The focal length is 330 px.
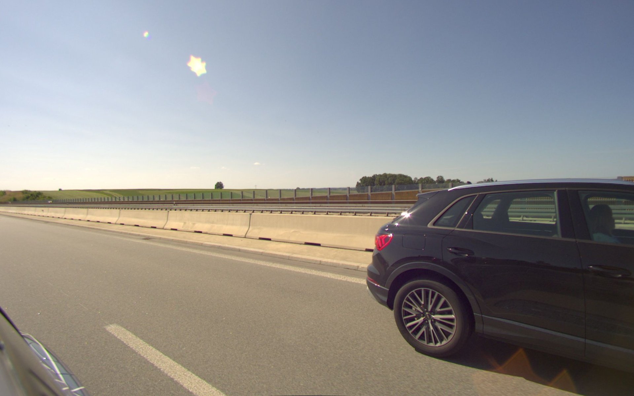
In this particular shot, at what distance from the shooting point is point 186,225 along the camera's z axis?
45.3 ft

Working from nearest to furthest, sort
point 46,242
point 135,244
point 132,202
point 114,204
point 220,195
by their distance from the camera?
point 135,244, point 46,242, point 220,195, point 132,202, point 114,204

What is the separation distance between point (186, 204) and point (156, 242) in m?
32.6

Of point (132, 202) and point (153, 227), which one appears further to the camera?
point (132, 202)

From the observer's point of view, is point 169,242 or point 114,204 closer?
point 169,242

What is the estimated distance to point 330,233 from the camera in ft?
12.3

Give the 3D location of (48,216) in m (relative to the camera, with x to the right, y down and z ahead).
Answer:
(-24.51, 1.75, 30.60)

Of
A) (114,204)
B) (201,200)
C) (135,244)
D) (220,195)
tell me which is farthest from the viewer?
(114,204)

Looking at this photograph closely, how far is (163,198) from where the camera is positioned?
47.4 meters

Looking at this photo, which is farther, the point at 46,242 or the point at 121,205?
the point at 121,205

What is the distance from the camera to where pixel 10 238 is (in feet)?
47.6

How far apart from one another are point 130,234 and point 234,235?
6.28 m

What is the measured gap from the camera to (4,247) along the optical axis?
1135 cm

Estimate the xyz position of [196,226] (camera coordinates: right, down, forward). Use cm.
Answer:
(-465, 115, 1327)

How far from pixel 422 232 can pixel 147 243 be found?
36.1 ft

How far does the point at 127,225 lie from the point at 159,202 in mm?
33049

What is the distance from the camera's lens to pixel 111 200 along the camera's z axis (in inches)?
2437

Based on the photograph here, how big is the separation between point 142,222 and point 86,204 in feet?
222

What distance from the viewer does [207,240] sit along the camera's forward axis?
11.1 m

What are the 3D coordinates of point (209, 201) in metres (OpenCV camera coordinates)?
(-12.38, 0.49, 39.60)

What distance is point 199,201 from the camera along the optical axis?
4133 centimetres

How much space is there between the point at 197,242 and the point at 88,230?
1126 cm

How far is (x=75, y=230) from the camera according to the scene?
18244 mm
